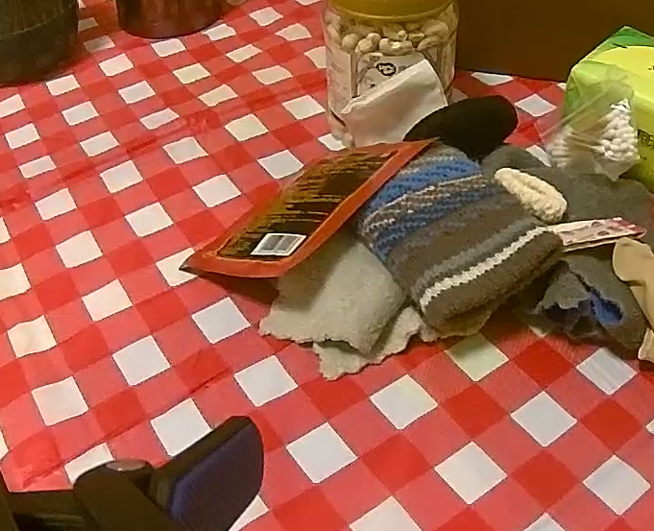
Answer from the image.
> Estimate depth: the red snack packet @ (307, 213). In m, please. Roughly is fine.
0.44 meters
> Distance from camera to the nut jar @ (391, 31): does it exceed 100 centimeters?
No
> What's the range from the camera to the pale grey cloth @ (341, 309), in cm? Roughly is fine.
40 centimeters
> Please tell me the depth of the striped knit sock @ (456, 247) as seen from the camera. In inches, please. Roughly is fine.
15 inches
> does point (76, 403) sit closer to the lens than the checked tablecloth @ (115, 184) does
Yes
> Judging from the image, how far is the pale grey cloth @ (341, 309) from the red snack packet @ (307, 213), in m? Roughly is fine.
0.07 meters
